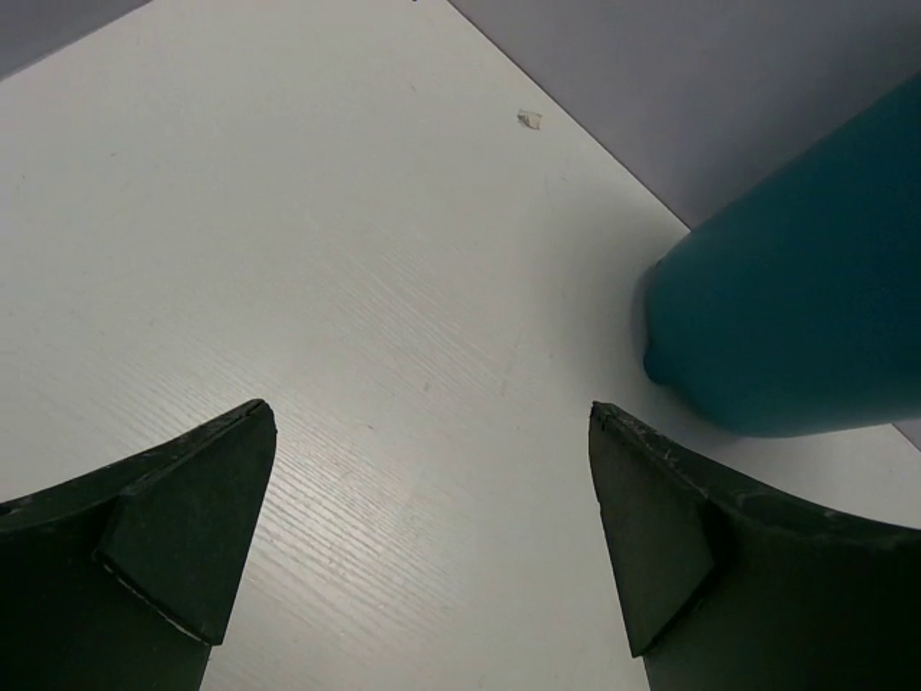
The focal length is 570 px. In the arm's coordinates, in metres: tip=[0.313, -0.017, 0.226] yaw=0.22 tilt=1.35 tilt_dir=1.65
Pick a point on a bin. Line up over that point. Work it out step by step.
Bin: pixel (806, 288)
Going straight down, the gripper lands at: (254, 516)
Offset right in the image ≈ 0.294 m
Offset up in the image ≈ 0.142 m
Image right, in the arm's axes = (cos(yaw), sin(yaw)) = (cos(0.22), sin(0.22)) = (0.976, 0.218)
Image up, in the arm's axes = (-sin(yaw), cos(yaw)) = (-0.218, 0.976)
Move = offset right × image right + offset up × image up = 0.294 × (0.976, 0.218) + 0.142 × (-0.218, 0.976) = (0.256, 0.203) m
Target = tip + move = (0.313, -0.017) + (0.256, 0.203) = (0.569, 0.186) m
Length of the move = √(0.256² + 0.203²) = 0.327 m
Already lined up (within 0.02 m)? 0.327 ≥ 0.02, so no
